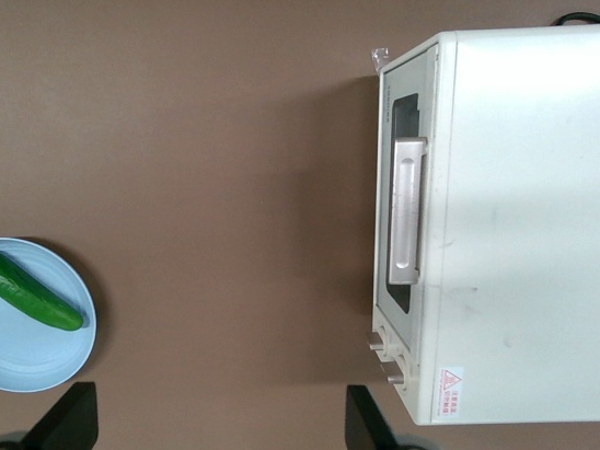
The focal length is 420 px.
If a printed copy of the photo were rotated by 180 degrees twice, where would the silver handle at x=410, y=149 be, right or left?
Right.
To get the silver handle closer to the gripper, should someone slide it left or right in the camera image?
Left.
